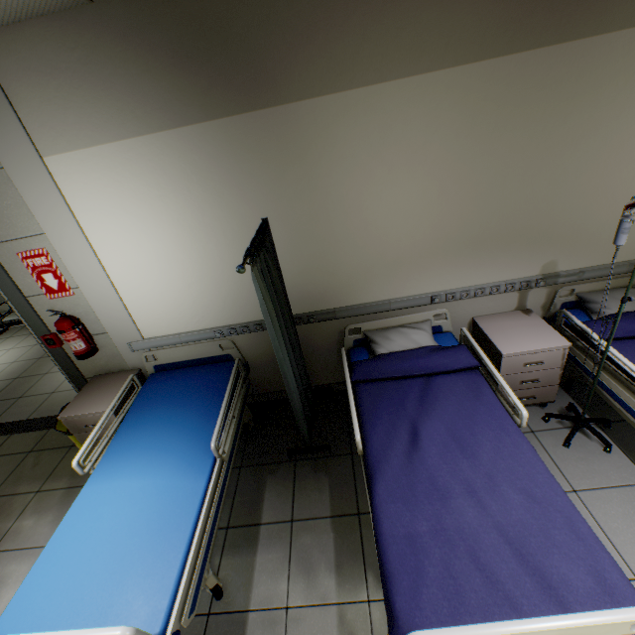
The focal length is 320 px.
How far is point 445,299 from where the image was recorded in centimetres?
283

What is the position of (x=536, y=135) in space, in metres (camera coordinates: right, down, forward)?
(1.53, -1.28, 2.23)

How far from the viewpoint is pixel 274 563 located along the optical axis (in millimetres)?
2158

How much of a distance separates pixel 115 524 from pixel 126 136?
2567mm

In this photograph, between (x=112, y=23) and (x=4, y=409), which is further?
(x=4, y=409)

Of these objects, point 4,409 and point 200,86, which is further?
point 4,409

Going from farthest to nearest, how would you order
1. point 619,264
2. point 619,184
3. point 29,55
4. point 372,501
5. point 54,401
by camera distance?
point 54,401 > point 619,264 > point 619,184 > point 29,55 > point 372,501

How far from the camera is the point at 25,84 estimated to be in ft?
6.75

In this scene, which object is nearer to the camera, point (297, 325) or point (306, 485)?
point (306, 485)

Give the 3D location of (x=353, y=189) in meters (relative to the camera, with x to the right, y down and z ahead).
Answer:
(0.27, -0.97, 2.40)

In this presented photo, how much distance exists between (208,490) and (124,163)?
2374 millimetres

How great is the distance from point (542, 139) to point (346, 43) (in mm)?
1496

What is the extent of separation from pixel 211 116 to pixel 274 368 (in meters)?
2.23

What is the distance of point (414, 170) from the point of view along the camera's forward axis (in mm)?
2334

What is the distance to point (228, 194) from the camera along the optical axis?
241 centimetres

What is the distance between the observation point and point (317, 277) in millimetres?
2770

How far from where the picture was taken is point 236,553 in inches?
88.7

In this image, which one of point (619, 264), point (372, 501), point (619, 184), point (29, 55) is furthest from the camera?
point (619, 264)

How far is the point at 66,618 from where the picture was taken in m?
1.61

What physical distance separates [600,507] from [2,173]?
477cm

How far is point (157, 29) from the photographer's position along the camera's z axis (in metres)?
1.92

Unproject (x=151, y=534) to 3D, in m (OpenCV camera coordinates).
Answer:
(-0.99, 1.29, 1.90)

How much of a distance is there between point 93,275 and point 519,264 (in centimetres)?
365
